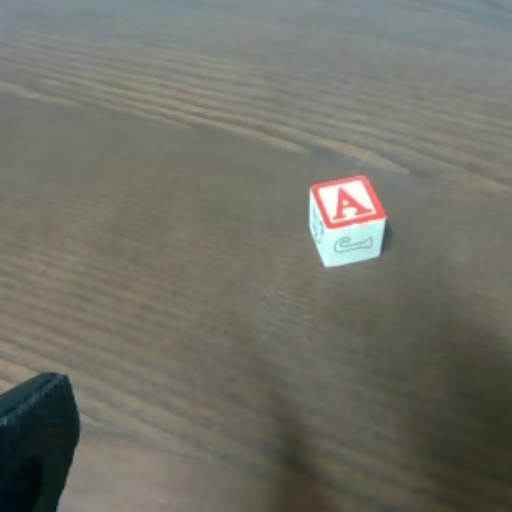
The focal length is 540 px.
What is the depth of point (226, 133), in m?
0.334
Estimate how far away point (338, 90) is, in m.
0.366
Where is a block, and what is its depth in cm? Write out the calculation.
Position in the image: (348, 216)
Endpoints: (340, 179), (355, 262)
Span in pixels = sqrt((355 - 340)^2 + (262 - 179)^2) = 84 px
Actual span: about 4.2 cm
Depth = focal length * actual span / span in pixels = 540 * 4.2 / 84 = 27.0 cm
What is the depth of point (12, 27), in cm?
41.3
